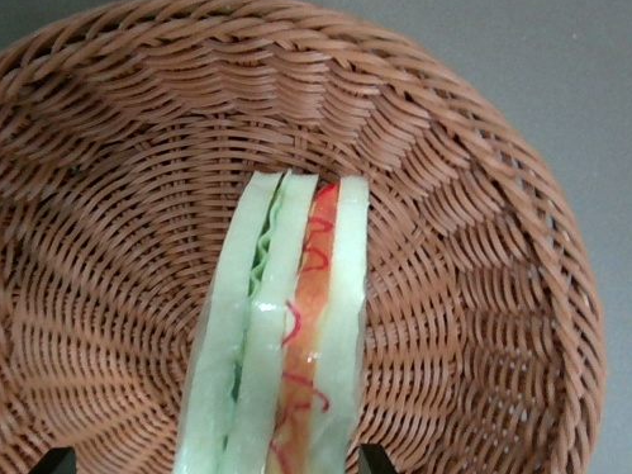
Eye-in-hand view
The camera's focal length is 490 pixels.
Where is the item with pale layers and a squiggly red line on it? Inside the wicker basket
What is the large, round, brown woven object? A wicker basket
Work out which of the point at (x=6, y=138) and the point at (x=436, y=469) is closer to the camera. point at (x=6, y=138)
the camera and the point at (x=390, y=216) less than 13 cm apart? No.
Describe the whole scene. A round brown wicker basket sits on a plain grey surface, seen from above. Inside it lies what looks like a toy or wrapped sandwich, with pale layers, green and orange fillings and a red squiggle. Two dark gripper tips show at the bottom edge of the photo.
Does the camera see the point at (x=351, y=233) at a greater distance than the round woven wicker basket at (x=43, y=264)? No.
